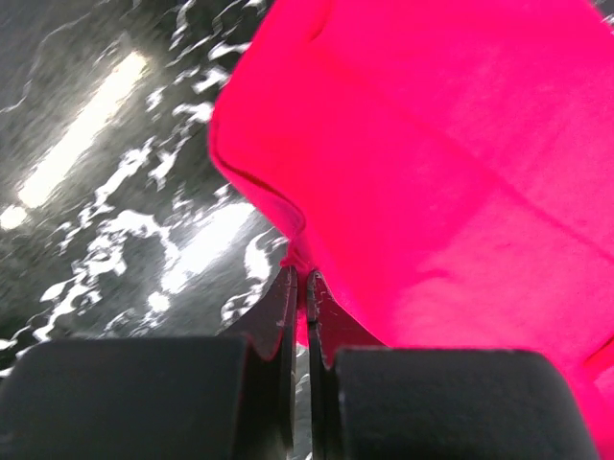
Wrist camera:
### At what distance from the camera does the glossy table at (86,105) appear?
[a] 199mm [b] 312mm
a

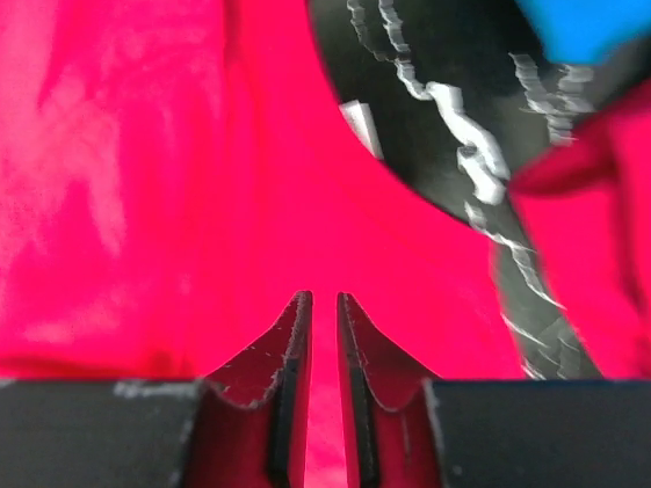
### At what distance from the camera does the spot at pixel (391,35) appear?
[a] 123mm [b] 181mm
b

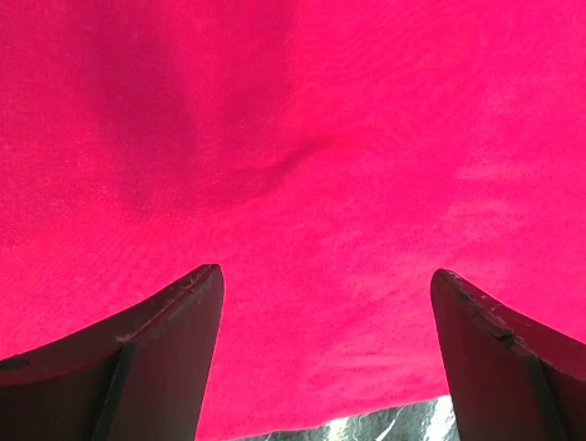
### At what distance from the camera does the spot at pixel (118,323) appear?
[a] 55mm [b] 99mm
b

